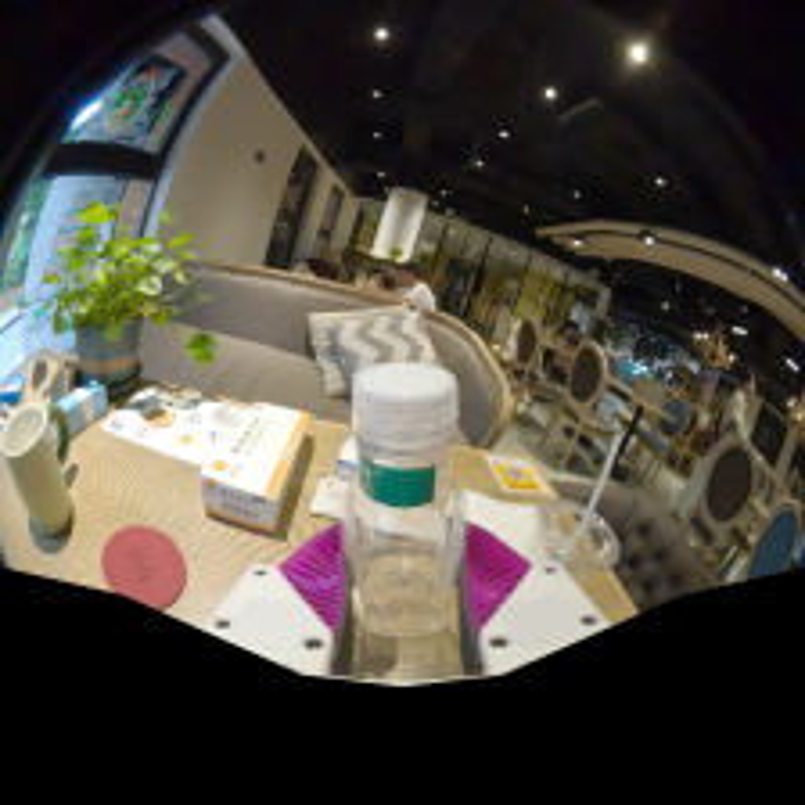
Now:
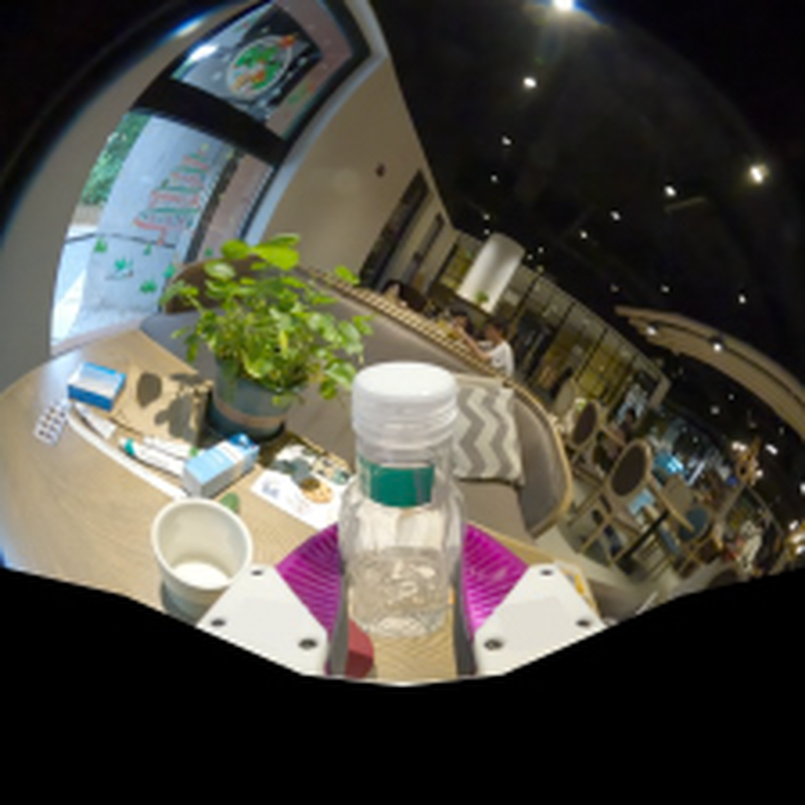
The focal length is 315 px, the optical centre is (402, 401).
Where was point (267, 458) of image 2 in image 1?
[123, 401]
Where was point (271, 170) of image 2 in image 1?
[151, 186]
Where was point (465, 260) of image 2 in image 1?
[373, 223]
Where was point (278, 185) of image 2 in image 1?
[159, 196]
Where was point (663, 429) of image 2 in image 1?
[617, 339]
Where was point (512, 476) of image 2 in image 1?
hidden
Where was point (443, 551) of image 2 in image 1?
moved
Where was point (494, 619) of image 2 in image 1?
on the gripper
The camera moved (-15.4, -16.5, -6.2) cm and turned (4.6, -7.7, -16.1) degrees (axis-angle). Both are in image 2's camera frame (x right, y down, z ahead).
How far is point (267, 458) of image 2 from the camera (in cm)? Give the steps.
Same point in image 1: (123, 401)
Lens distortion: too large to triangulate
Depth ≈ 43.5 cm
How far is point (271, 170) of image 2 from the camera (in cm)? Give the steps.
Same point in image 1: (151, 186)
Lens distortion: too large to triangulate
Depth ≈ 123.0 cm
